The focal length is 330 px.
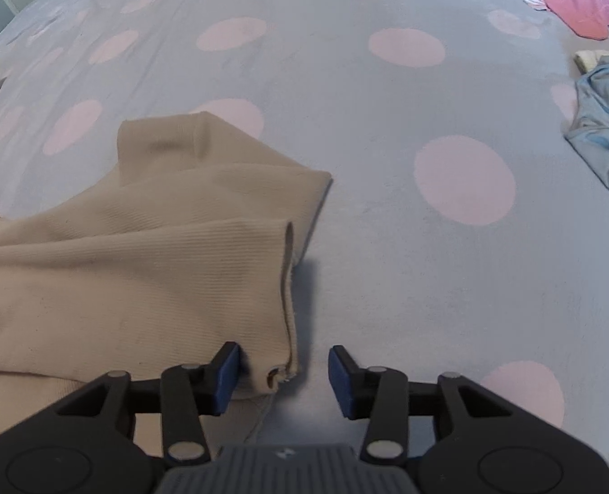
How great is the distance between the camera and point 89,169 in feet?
0.772

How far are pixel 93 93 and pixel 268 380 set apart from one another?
0.343m

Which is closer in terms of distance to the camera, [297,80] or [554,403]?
[554,403]

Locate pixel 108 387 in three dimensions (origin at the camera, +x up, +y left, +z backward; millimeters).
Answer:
(-37, 52, -74)

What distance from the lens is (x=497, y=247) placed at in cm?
17.8

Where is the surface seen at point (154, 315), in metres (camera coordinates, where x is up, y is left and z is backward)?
(-0.031, 0.068, -0.141)

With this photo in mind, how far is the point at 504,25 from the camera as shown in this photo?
11.16 inches

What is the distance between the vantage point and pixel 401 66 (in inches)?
9.79

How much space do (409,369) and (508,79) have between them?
0.882 feet

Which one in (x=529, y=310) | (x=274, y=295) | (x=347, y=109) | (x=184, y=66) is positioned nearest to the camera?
(x=274, y=295)

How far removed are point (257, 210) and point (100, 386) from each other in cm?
12.7

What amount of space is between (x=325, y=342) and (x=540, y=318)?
0.419ft

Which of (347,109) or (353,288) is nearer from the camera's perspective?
(353,288)

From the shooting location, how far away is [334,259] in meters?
0.184

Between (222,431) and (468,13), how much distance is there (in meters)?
0.460

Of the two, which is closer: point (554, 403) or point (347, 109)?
point (554, 403)

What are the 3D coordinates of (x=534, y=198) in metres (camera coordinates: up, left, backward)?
(0.036, -0.156, -0.190)

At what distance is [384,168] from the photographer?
0.206 meters

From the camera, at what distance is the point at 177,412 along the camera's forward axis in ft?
0.217

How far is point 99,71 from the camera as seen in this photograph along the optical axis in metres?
0.303

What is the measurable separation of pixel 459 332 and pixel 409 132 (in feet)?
0.444

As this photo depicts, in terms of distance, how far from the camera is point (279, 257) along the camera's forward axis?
0.129 metres

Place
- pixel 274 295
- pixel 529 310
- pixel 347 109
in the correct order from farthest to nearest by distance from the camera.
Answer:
pixel 347 109
pixel 529 310
pixel 274 295
